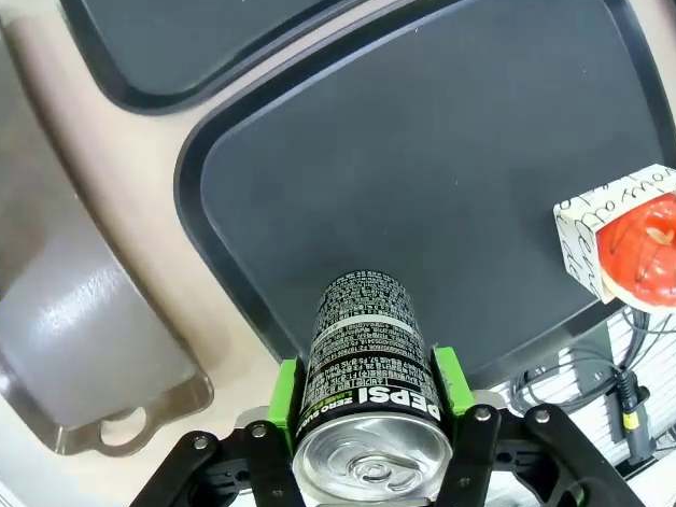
(1) Relative to the camera, is the spot at pixel (619,326) nearer than the spot at pixel (326,365)?
Solution: no
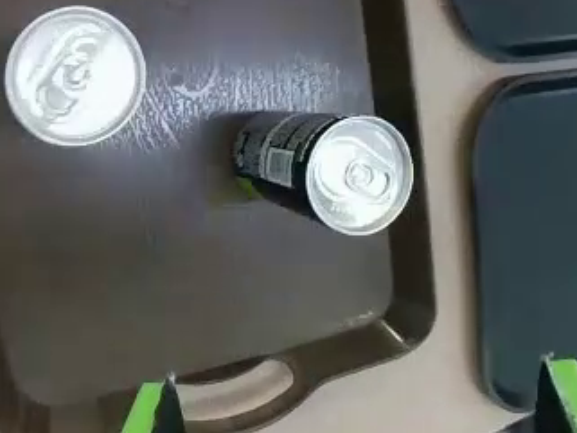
(2) Relative to the camera, is the spot at pixel (426,405) nearer than the spot at pixel (288,29)?
Solution: no
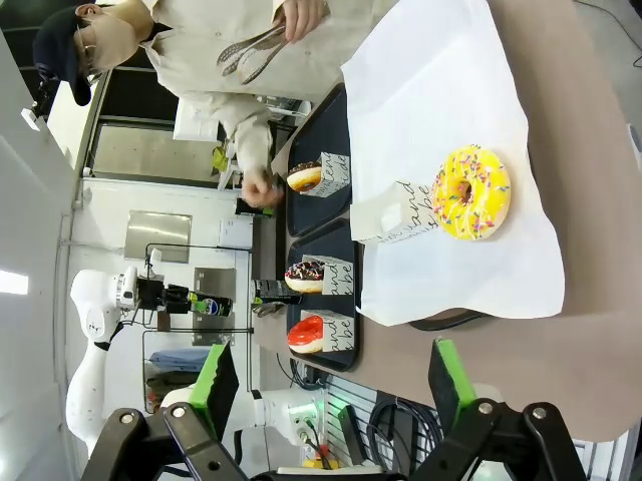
(3) Relative to the camera, is the spot at pixel (363,292) nearer than the spot at pixel (274,383)?
Solution: yes
